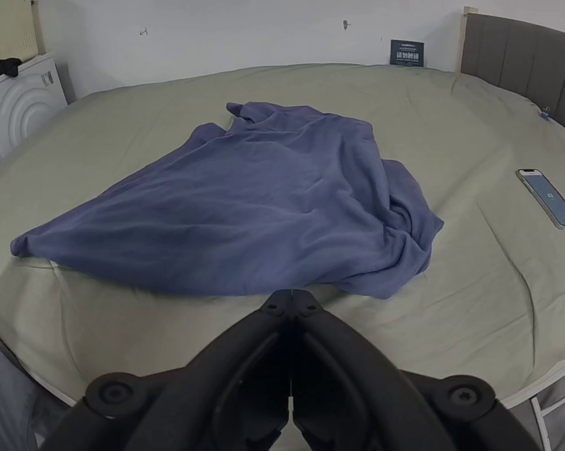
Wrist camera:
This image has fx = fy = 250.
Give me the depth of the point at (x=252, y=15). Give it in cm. About 82.0 cm
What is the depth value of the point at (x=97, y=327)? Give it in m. About 0.199 m
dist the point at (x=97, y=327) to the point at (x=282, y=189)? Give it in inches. About 9.9 in
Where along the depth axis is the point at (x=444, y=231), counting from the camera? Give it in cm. About 25.6 cm
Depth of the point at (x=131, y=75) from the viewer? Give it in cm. About 101.1 cm
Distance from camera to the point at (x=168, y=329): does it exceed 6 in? Yes
